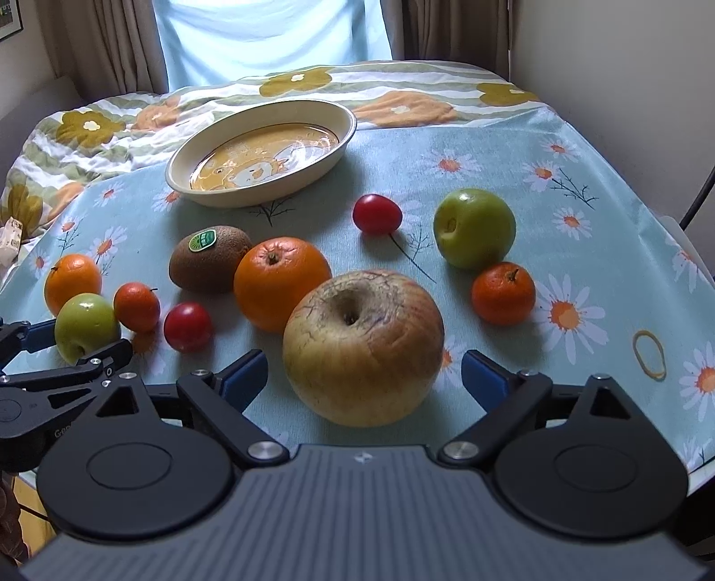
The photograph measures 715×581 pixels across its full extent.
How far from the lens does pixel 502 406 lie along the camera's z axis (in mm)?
72

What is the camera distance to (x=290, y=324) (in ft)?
0.468

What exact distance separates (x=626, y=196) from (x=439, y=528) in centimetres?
34.3

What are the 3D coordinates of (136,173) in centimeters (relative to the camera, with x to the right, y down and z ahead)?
(-31.6, -14.2, 37.3)

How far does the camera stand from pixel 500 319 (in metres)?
0.178

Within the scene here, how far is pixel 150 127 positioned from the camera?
3.258ft

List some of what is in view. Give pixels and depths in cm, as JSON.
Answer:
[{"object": "big yellowish apple", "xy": [363, 346], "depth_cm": 12.1}]

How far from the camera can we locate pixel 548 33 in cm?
82.5

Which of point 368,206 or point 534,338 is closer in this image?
point 534,338

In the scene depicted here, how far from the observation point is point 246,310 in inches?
7.16

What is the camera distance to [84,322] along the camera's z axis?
0.527 feet

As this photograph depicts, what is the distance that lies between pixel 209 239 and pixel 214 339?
0.066 m

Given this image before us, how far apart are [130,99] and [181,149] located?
54.75 inches

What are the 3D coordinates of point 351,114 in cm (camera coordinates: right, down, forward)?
(-1.1, -16.4, 31.3)

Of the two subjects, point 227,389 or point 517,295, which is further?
point 517,295

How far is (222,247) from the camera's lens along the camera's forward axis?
0.205 meters

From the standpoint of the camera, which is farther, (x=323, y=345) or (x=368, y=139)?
(x=368, y=139)

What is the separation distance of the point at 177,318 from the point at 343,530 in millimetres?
180
